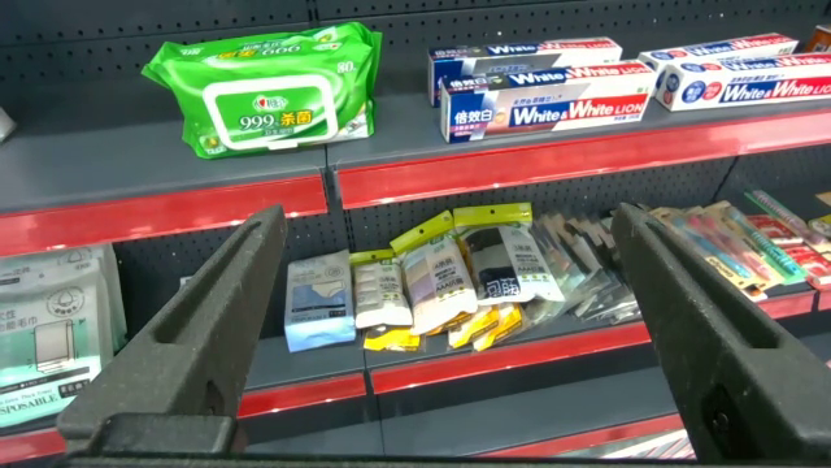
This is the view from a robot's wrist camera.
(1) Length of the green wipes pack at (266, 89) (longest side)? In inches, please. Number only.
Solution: 7.1
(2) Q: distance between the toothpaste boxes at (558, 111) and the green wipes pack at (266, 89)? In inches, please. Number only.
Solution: 11.1
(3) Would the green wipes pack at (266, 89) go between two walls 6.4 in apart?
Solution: yes
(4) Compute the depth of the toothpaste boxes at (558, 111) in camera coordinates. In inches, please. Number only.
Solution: 17.1
